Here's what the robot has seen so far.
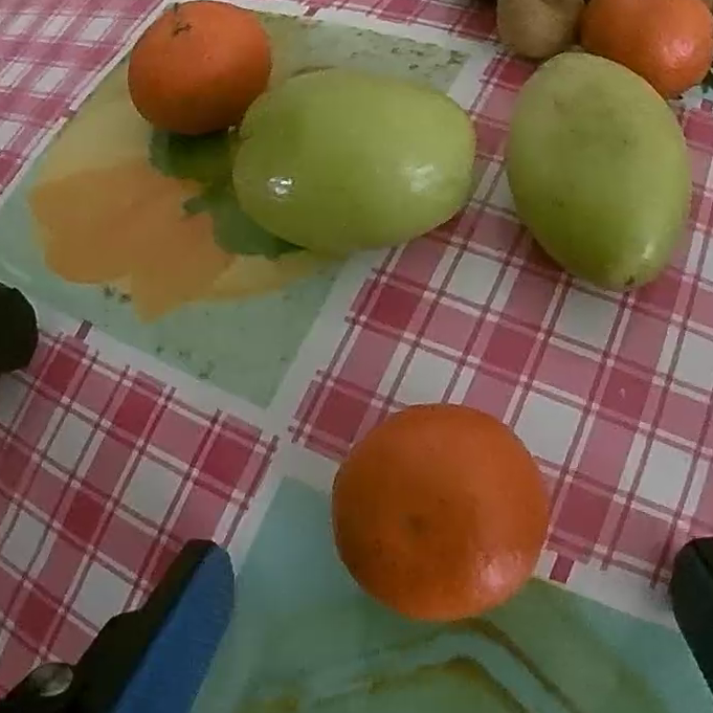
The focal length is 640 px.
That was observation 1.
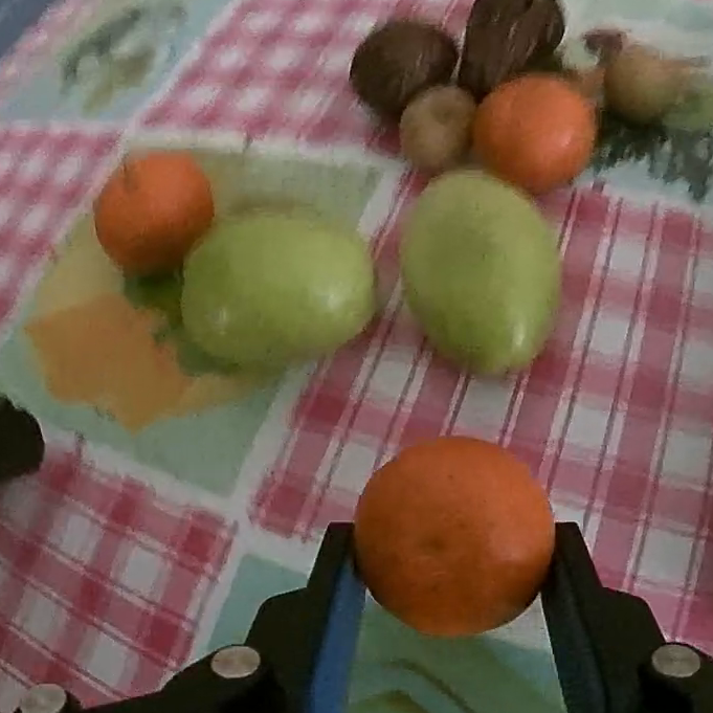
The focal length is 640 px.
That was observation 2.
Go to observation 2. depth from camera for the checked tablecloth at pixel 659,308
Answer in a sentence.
It's about 16.6 centimeters away.

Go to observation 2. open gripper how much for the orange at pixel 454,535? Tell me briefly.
3.3 centimeters

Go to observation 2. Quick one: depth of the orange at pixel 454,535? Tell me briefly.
Depth: 9.6 centimeters.

